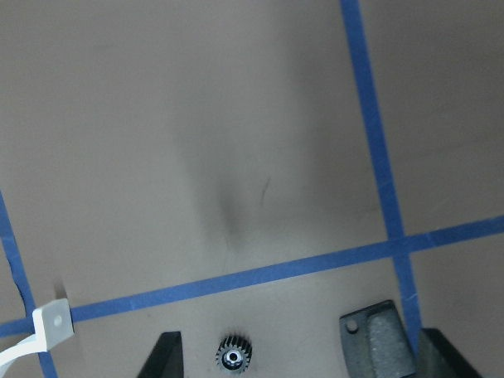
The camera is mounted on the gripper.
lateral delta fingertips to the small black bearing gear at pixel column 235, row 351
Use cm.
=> 3 centimeters to the left.
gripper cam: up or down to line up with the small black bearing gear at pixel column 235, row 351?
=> Down.
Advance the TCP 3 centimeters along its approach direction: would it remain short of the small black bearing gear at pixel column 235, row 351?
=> Yes.
